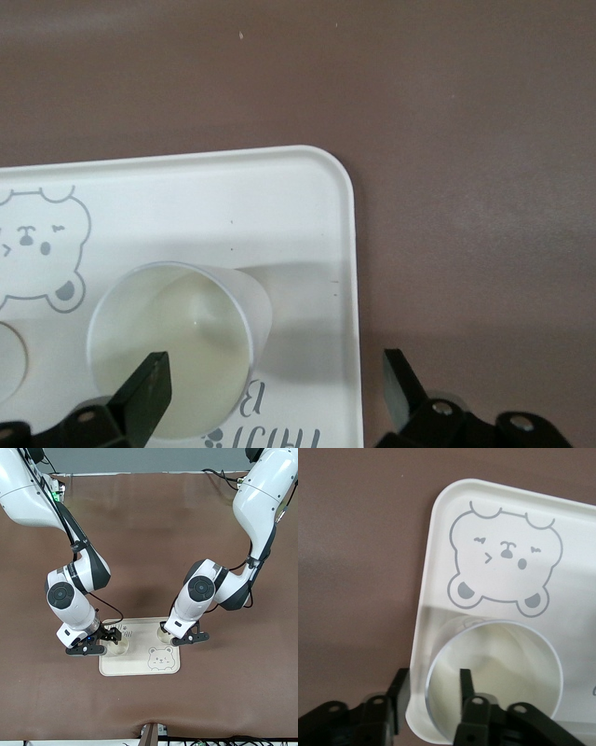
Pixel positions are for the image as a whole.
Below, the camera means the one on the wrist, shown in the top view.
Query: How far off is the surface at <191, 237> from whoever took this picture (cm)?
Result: 24.2 centimetres
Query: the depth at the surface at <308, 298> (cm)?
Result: 22.9 centimetres
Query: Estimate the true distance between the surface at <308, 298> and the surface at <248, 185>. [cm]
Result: 8.3 centimetres
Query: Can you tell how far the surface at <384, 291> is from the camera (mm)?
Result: 225 millimetres
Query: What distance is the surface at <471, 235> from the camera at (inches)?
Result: 8.6 inches
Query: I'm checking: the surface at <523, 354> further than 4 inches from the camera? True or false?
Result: True
